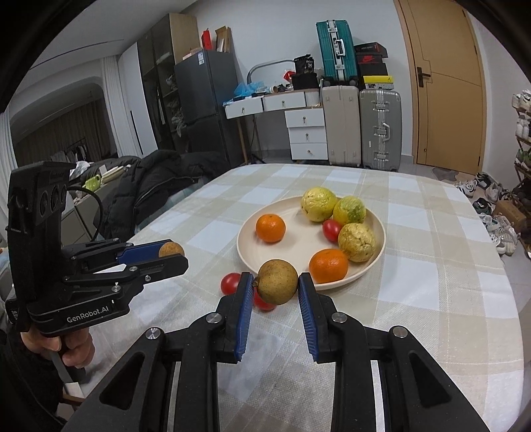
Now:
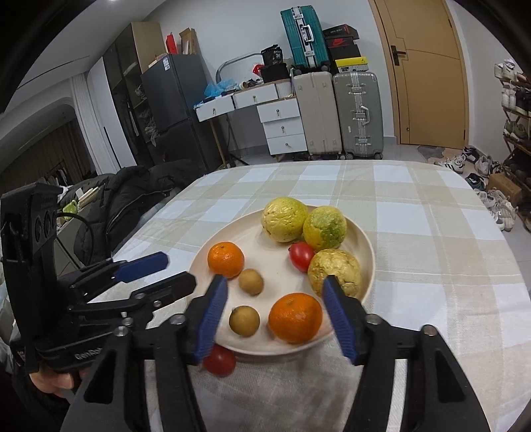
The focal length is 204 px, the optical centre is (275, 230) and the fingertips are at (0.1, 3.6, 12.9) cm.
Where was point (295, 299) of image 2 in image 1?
[330, 251]
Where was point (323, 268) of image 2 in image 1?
[351, 232]
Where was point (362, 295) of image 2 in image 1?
[374, 258]
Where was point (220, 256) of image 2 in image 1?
[269, 222]
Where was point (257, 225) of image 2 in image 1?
[294, 207]
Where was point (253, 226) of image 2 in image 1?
[291, 207]
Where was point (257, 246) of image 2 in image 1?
[294, 223]
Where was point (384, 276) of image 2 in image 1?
[391, 252]
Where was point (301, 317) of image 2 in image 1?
[335, 261]
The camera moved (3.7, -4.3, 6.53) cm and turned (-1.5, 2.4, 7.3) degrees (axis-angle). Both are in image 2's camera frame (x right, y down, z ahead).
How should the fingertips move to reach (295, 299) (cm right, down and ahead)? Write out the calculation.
In image 1: (330, 251)
Lens distortion: small
Corrected for the turn = (330, 251) rotated by (1.5, -2.4, -7.3) degrees = (323, 239)
Parallax in y = 239 - 299 = -60 px
Pixels from centre = 239 - 230 = 9 px
Depth = (focal length · move down - pixels from centre · move ahead) / parallax = (204 · (-4.3) - 9 · 6.53) / (-60) = (-877.2 - 58.77) / (-60) = -935.97 / (-60) = 15.6 cm
Right of the camera ≈ 1.7 cm
Down from the camera ≈ 5.5 cm
From the fingertips = (right, down, depth) - fingertips = (1.7, 5.5, 15.6) - (0.1, 3.6, 12.9) = (1.6, 1.9, 2.7) cm
Between the fingers? no
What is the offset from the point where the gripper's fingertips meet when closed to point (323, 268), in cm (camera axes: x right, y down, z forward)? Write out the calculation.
In image 1: (351, 232)
Lens distortion: small
Corrected for the turn = (351, 232) rotated by (1.5, -2.4, -7.3) degrees = (341, 218)
Parallax in y = 218 - 268 = -50 px
Pixels from centre = 218 - 230 = -12 px
Depth = (focal length · move down - pixels from centre · move ahead) / parallax = (204 · (-4.3) - (-12) · 6.53) / (-50) = (-877.2 - (-78.36)) / (-50) = -798.84 / (-50) = 16.0 cm
Right of the camera ≈ 3.9 cm
Down from the camera ≈ 3.1 cm
From the fingertips = (right, down, depth) - fingertips = (3.9, 3.1, 16.0) - (0.1, 3.6, 12.9) = (3.8, -0.5, 3.1) cm
Between the fingers? no
